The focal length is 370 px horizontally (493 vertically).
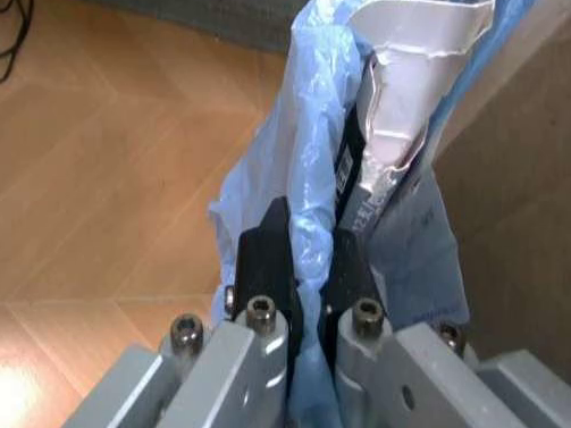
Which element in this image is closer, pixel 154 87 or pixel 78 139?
pixel 78 139

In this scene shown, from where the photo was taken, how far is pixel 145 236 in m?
0.893

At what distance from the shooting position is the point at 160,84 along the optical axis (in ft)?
3.352

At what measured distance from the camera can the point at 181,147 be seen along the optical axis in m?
1.001

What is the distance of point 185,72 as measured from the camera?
1069mm

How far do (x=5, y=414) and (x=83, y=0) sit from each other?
79.8cm

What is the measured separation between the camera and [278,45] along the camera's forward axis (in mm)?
1211

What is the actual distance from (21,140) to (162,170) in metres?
0.326

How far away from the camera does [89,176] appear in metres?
0.869

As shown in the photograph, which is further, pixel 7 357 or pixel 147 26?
pixel 147 26

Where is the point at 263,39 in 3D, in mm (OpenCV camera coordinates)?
(-69, -418, 1181)

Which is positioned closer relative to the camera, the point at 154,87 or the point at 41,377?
the point at 41,377

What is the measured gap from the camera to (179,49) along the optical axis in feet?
3.550

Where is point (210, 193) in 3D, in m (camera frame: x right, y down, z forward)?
(-0.197, -0.040, 0.963)

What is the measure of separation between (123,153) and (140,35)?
0.289m

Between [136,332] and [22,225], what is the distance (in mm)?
307

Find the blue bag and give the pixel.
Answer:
[294, 174]

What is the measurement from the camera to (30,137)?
0.831m
